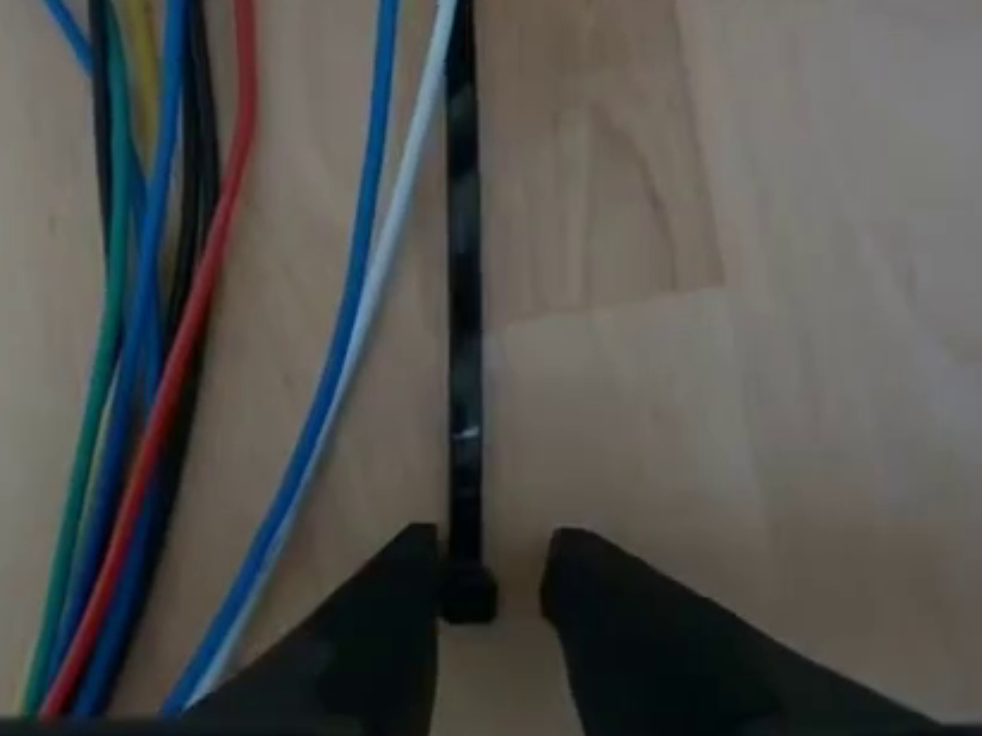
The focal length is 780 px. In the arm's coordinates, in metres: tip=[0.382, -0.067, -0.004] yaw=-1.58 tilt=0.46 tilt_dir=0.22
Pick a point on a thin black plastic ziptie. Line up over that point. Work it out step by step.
Thin black plastic ziptie: pixel (469, 591)
Where the gripper would land: (506, 557)
Gap right in the image ≈ -0.005 m
Gap up in the image ≈ -0.004 m
Image right, in the arm's axes = (cos(yaw), sin(yaw)) = (cos(-1.58), sin(-1.58)) = (-0.009, -1.000)
Image up, in the arm's axes = (-sin(yaw), cos(yaw)) = (1.000, -0.009)
Move = gap right × image right + gap up × image up = -0.005 × (-0.009, -1.000) + (-0.004) × (1.000, -0.009) = (-0.004, 0.005) m
Goal = tip + move = (0.382, -0.067) + (-0.004, 0.005) = (0.378, -0.062) m
Distance to move = √((-0.004)² + 0.005²) = 0.006 m
Lined up already (within 0.02 m)? 0.006 < 0.02, so yes
